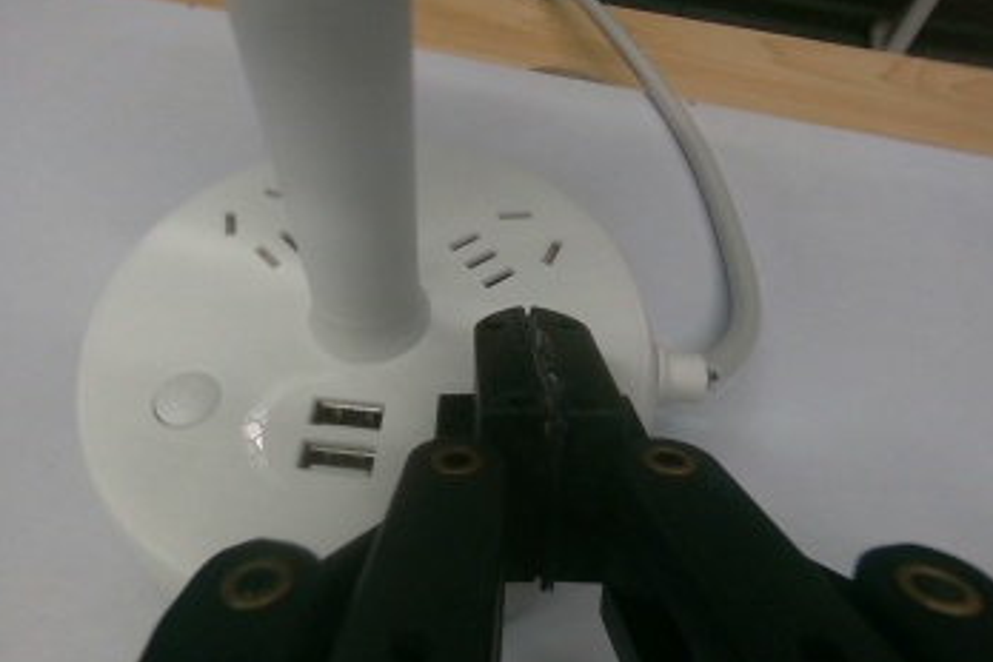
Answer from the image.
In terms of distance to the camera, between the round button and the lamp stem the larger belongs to the round button.
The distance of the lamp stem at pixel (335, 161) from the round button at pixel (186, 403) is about 6 centimeters.
